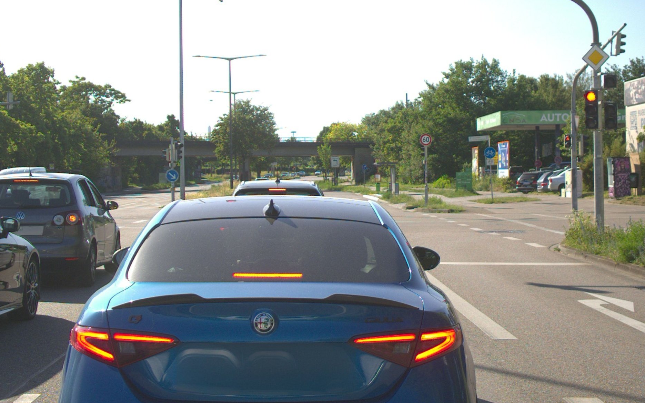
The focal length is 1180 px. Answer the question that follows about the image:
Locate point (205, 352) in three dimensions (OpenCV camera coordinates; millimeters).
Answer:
(-451, 581, 4575)

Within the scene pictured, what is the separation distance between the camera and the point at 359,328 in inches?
182

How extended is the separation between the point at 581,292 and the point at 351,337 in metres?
12.2

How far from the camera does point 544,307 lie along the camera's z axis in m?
14.3

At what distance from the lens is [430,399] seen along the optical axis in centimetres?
464

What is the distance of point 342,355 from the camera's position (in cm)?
457

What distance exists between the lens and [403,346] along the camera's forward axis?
15.2 ft

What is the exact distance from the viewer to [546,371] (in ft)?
31.0

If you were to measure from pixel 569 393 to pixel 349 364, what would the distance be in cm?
423

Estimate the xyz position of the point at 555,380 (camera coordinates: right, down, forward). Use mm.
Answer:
(1812, 1378, 9187)

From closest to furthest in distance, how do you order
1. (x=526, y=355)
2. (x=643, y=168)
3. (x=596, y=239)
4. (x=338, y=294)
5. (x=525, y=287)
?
(x=338, y=294), (x=526, y=355), (x=525, y=287), (x=596, y=239), (x=643, y=168)

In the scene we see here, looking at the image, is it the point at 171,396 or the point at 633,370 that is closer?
the point at 171,396

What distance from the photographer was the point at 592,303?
1484 cm

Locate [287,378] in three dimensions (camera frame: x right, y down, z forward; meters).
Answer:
(-0.14, 0.68, 4.59)

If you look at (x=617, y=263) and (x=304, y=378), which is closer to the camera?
(x=304, y=378)

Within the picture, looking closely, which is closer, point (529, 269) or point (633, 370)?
point (633, 370)

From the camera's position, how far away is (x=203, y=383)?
177 inches

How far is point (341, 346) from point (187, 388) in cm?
62

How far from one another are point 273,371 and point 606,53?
21230 millimetres

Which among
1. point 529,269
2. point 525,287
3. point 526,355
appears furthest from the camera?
point 529,269

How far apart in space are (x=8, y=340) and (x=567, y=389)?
5.20 metres

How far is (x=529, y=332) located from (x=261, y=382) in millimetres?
7626

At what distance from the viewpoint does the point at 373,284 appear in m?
4.73
